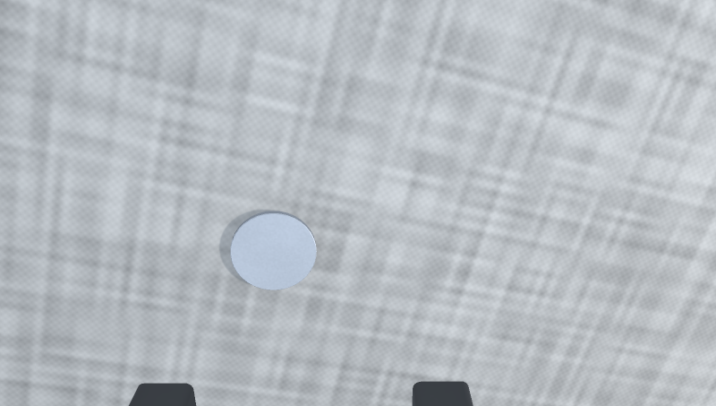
From where the picture was taken, the spot at pixel (x=660, y=244) is about 16.9 centimeters away.
The spot at pixel (x=6, y=124) appears at a camera distance of 13.7 centimeters.
The range from the camera to the coin at (x=273, y=250) is 15.4 centimeters.
Taking depth into account, the coin at (x=273, y=250) and the spot at pixel (x=464, y=247) are 5.3 centimeters apart.
